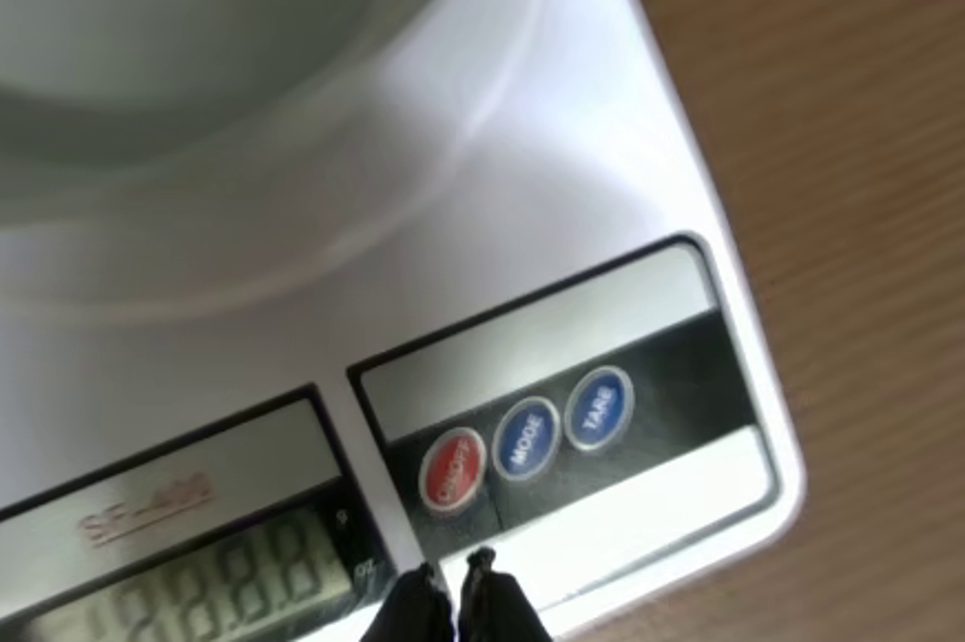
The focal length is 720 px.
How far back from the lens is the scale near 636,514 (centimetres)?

Around 13.4 cm.

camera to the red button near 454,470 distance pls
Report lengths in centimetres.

Its depth is about 12.8 cm.

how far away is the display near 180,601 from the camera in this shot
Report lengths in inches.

Estimated at 4.9 in.

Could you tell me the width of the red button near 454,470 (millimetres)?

I'd estimate 11 mm.

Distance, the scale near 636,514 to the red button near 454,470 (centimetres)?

approx 3.5 cm

